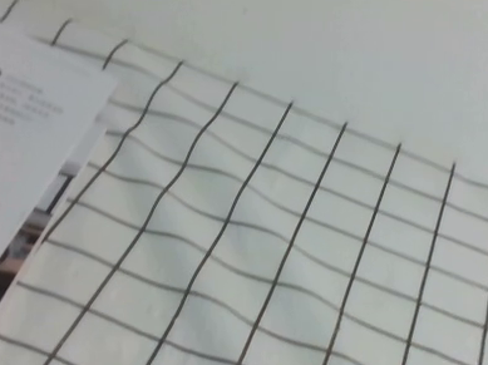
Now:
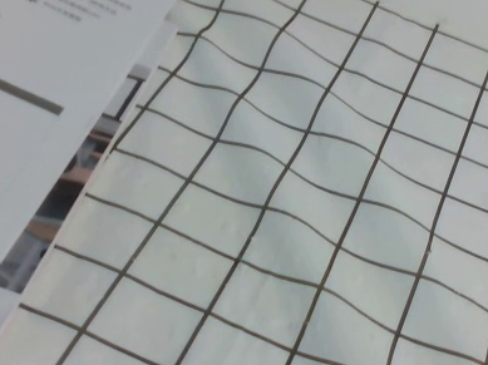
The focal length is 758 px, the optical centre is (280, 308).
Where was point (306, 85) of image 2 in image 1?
[226, 179]
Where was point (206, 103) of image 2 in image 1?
[133, 196]
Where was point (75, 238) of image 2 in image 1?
[7, 325]
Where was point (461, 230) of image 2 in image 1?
[367, 309]
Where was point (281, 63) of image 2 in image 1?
[203, 159]
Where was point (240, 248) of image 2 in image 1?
[164, 330]
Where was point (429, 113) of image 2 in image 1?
[339, 203]
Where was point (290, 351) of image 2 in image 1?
out of view
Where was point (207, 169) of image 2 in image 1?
[133, 257]
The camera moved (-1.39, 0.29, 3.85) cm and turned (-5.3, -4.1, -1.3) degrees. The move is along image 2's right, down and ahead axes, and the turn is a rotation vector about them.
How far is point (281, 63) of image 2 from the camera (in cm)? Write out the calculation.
Same point in image 1: (203, 159)
Lens distortion: small
With the camera's turn undone = (203, 159) rotated by (5.3, 4.1, 1.3) degrees = (261, 84)
Disparity in y = 84 - 63 = 21 px
Pixels from centre = 84 - 308 = -224 px
Depth = (focal length × move down - pixels from centre × move ahead) / disparity = (758 × 0.29 - (-224) × 3.85) / 21 = (219.82 - (-862.4)) / 21 = 1082.22 / 21 = 51.5 cm
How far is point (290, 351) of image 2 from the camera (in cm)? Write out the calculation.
Same point in image 1: out of view, so can't triangulate
Depth by eye ≈ 38.4 cm
